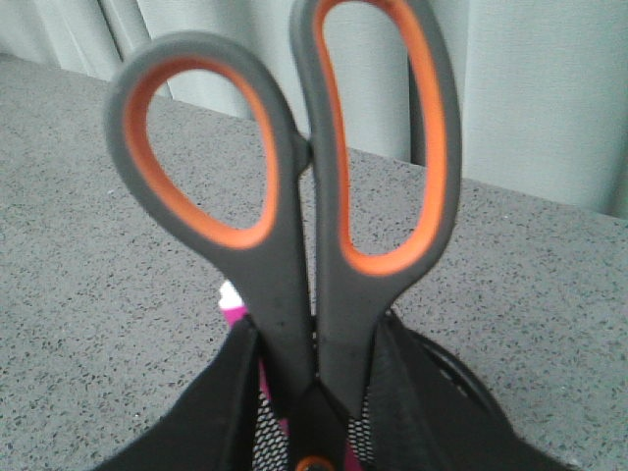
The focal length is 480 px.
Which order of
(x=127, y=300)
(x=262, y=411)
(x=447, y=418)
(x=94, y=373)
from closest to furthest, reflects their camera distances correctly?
(x=447, y=418) < (x=262, y=411) < (x=94, y=373) < (x=127, y=300)

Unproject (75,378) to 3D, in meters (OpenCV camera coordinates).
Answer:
(-0.127, 0.080, 0.253)

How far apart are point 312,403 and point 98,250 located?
265 mm

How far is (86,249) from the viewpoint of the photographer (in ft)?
1.088

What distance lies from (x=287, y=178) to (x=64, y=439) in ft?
0.671

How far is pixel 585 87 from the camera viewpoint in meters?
0.276

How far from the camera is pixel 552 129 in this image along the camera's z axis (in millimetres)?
298

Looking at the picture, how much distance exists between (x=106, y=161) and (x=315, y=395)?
370 millimetres

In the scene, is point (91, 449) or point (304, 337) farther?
point (91, 449)

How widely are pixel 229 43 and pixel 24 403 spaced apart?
237mm

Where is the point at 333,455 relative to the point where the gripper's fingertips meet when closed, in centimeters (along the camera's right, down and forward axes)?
(0.3, 2.8, 0.9)

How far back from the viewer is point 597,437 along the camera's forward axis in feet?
0.656

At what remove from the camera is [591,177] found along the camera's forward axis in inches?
12.22

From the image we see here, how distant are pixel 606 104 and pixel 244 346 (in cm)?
27.6

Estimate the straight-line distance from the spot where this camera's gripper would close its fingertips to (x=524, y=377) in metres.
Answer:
0.147

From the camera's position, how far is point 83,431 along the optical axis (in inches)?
9.05

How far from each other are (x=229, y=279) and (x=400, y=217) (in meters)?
0.232

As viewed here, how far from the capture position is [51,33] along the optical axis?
0.575 meters

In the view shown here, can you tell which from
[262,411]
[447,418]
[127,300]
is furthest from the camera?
[127,300]

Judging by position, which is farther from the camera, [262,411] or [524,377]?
[524,377]

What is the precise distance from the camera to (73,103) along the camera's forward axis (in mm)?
520

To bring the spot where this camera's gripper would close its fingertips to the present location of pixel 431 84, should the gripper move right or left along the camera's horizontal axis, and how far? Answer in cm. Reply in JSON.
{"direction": "right", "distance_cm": 2.3}

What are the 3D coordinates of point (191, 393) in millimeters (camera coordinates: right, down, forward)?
(-21, 28, 81)

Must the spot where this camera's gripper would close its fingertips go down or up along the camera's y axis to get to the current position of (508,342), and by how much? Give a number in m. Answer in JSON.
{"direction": "down", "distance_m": 0.026}

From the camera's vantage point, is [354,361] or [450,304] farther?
[450,304]

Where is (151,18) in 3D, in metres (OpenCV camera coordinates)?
(-0.153, -0.191, 0.446)

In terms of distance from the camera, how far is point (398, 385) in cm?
8.2
